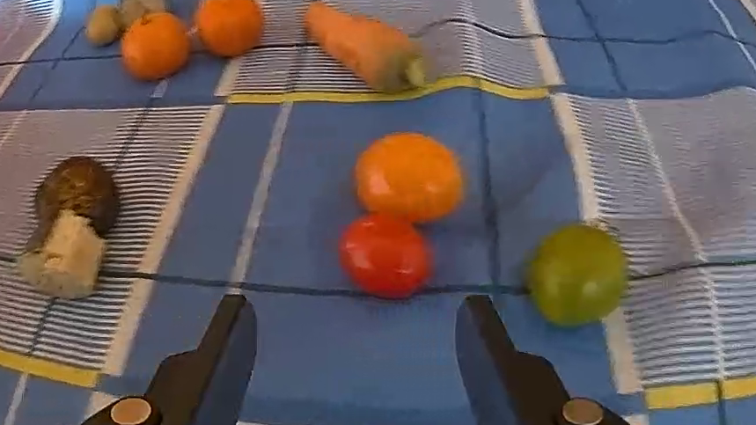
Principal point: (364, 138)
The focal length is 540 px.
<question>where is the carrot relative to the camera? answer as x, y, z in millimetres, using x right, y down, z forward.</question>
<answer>(14, -49, 246)</answer>
